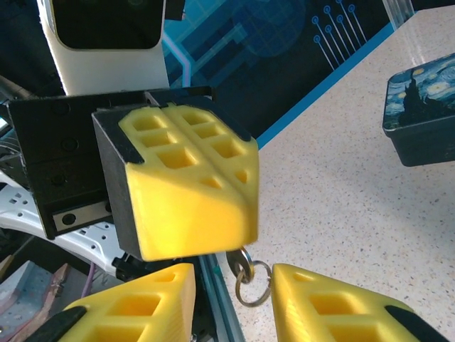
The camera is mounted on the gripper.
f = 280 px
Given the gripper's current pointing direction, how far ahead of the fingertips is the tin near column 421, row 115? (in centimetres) ~26.5 cm
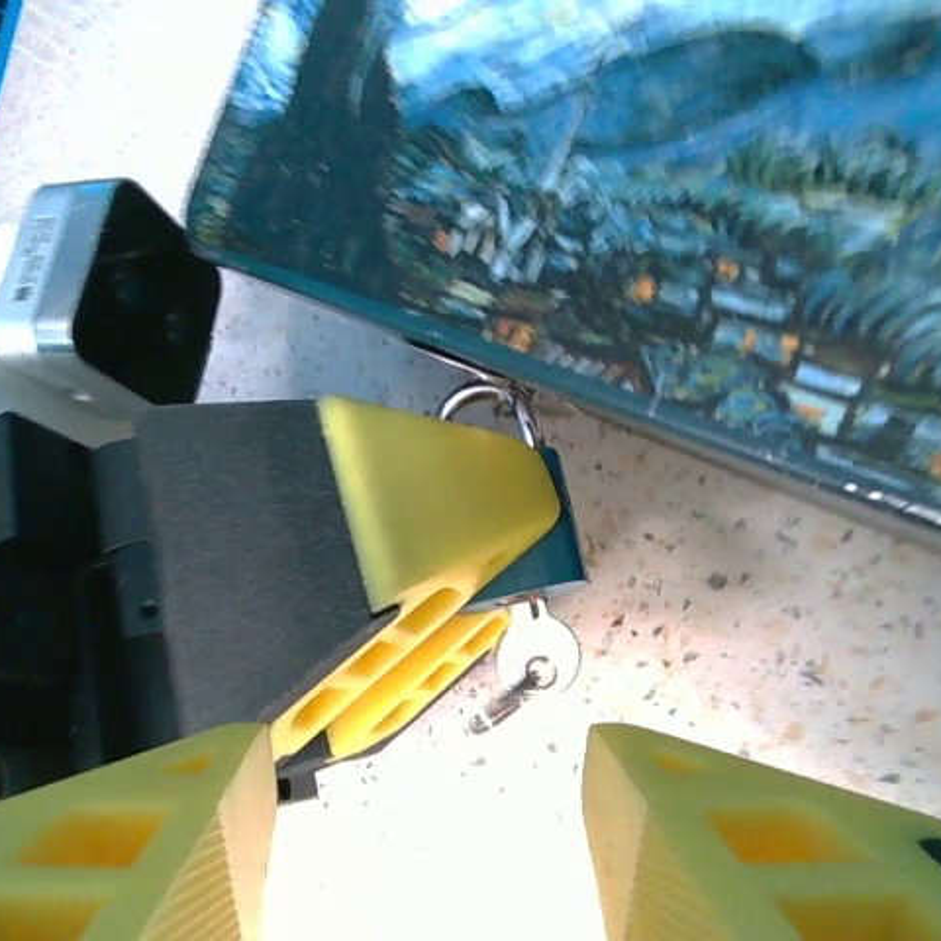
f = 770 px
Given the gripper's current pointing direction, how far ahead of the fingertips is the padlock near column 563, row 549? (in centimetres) ~4.3 cm
